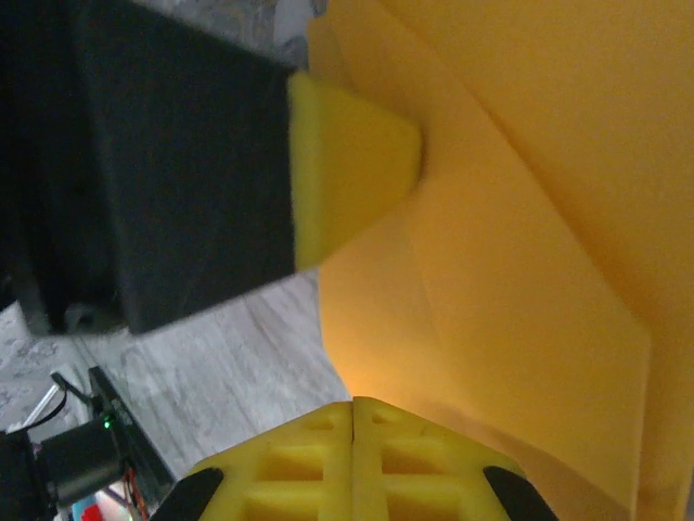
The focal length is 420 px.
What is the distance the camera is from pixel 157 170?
0.068m

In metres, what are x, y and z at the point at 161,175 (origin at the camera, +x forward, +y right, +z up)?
(0.068, -0.030, 0.014)

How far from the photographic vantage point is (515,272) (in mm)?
89

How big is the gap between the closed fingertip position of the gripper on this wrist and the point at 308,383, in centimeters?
6.6

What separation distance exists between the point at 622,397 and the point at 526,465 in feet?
0.097

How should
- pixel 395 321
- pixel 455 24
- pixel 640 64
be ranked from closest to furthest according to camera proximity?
pixel 640 64 → pixel 455 24 → pixel 395 321

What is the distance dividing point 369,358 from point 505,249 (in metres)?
0.057

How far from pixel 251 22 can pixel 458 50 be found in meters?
0.081

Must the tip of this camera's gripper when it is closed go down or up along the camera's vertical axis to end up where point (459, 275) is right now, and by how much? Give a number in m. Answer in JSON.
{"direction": "up", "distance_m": 0.032}

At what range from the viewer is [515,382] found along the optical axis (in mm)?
94

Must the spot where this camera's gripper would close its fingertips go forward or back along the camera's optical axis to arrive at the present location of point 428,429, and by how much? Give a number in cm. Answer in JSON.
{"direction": "back", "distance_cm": 1.8}

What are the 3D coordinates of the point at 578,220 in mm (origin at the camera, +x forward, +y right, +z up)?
(78, 43, 7)

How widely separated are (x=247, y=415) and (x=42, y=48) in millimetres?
174

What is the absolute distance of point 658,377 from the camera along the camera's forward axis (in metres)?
0.073

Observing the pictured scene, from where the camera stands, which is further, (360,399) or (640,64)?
(360,399)

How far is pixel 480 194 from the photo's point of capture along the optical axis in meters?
0.091

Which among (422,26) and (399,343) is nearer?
(422,26)

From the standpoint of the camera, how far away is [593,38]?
0.070 metres

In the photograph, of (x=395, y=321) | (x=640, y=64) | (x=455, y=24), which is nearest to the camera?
(x=640, y=64)

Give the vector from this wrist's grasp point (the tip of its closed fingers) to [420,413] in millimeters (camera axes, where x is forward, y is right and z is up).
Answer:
(24, 19, -7)

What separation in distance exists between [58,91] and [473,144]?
0.077m

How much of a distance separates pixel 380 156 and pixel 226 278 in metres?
0.038

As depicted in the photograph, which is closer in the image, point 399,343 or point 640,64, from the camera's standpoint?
point 640,64

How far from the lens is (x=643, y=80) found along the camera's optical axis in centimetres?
6.7

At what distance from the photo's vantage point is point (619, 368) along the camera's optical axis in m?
0.078

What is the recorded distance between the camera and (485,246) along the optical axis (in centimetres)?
9.3

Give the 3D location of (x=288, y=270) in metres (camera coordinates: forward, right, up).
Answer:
(0.080, -0.011, -0.002)
